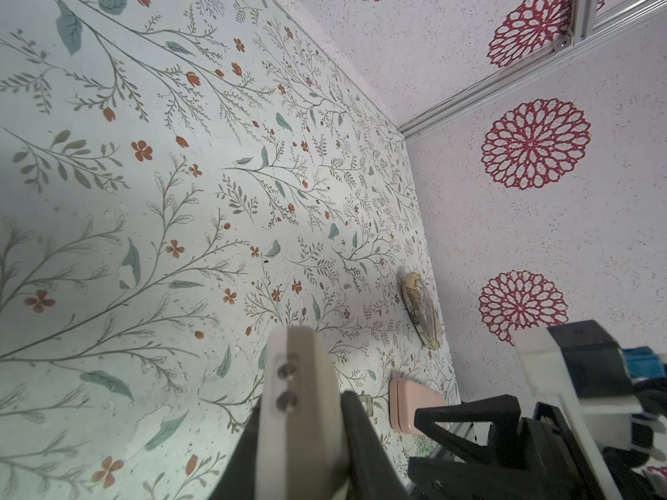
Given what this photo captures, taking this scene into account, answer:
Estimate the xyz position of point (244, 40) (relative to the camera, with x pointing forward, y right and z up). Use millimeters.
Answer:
(354, -117, 256)

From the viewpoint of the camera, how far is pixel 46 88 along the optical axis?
173mm

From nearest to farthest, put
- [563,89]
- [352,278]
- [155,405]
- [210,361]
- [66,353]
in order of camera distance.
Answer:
[66,353] < [155,405] < [210,361] < [352,278] < [563,89]

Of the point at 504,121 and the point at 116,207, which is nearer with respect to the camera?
the point at 116,207

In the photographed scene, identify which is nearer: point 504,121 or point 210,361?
point 210,361

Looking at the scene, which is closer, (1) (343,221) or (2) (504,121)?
(1) (343,221)

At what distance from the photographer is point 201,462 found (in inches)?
7.98

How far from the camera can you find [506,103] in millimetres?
765

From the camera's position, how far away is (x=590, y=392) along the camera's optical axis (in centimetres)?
16.9

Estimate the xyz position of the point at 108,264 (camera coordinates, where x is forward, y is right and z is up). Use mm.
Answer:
(181, -156, -10)

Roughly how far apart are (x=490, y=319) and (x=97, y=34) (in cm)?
85.8

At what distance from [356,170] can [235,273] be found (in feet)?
1.127

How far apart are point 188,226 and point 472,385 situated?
788 mm

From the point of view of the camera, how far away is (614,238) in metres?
0.634

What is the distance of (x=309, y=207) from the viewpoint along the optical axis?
0.384 meters

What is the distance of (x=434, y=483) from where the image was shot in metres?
0.204

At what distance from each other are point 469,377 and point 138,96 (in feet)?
2.821

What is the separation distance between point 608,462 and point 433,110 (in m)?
0.833

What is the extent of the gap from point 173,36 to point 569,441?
458 mm

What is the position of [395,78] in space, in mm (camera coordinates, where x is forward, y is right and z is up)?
(715, 151, 402)

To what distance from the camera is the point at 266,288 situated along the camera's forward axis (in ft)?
0.955

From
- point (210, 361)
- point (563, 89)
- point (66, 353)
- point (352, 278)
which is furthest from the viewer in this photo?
point (563, 89)

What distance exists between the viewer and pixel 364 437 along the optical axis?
2.81 inches
